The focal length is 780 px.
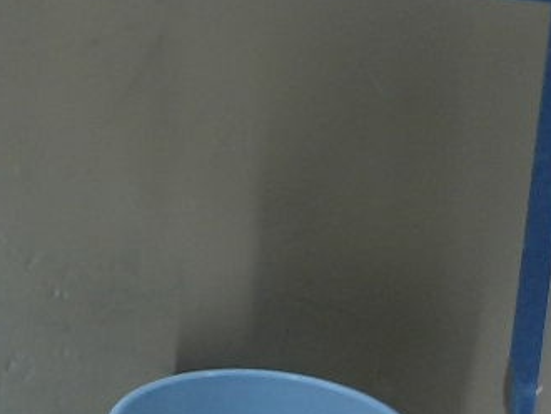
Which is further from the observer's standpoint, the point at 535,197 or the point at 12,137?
the point at 535,197

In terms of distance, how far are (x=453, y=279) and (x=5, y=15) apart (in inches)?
6.00

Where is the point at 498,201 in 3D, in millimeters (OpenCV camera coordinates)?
(67, -2, 241)

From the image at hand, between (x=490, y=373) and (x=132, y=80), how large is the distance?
0.140 m

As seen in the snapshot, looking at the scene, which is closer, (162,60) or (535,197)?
(162,60)

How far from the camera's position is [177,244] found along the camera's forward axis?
22.7 centimetres

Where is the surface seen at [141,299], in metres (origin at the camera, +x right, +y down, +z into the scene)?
(-0.040, 0.027, 0.226)

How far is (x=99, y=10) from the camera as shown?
21.9 cm

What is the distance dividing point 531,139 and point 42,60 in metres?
0.146

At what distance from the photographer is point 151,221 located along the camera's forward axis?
0.225 metres

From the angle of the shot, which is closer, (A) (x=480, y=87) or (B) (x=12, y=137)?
(B) (x=12, y=137)

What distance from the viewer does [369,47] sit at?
0.232 m

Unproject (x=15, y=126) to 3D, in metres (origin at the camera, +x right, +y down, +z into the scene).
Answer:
(-0.074, -0.023, 0.217)

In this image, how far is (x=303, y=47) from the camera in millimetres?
229

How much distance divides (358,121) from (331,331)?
63 millimetres

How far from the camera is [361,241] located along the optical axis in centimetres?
23.5

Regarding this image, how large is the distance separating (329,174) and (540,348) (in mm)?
85

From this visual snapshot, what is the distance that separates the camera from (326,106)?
231 mm

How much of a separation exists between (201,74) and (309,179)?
4.4cm

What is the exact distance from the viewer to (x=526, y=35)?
0.239 meters

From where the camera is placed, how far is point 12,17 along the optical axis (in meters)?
0.215
